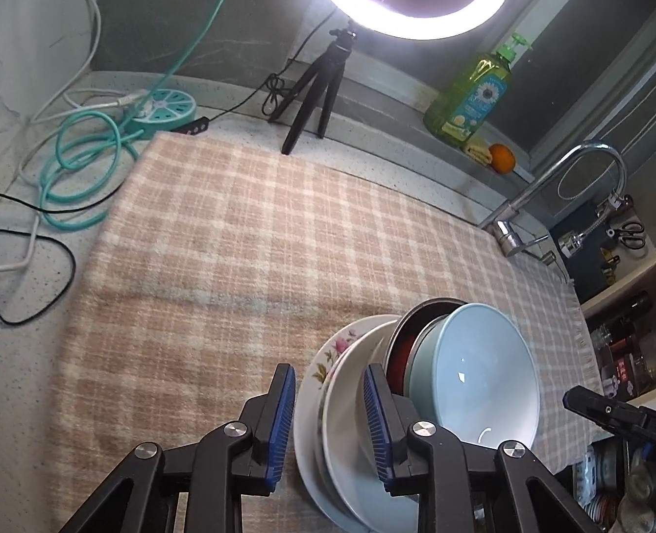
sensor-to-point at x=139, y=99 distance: 30.3 cm
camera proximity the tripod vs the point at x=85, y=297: the point at x=85, y=297
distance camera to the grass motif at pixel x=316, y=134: no grass motif in this image
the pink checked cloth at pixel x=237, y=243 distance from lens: 27.8 cm
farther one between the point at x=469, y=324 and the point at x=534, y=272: the point at x=534, y=272
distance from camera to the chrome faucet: 48.3 cm
